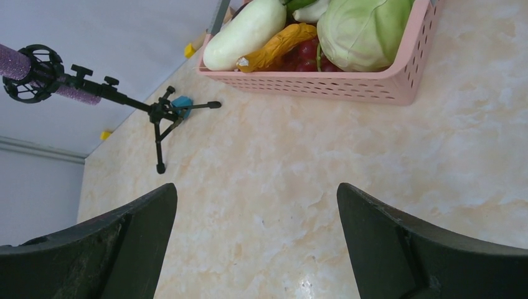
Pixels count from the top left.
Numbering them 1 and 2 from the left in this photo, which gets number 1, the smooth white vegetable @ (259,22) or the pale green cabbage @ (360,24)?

the smooth white vegetable

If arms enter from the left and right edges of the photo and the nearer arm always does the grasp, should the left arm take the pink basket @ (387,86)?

no

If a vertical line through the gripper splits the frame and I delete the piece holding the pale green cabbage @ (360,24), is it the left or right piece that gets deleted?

right

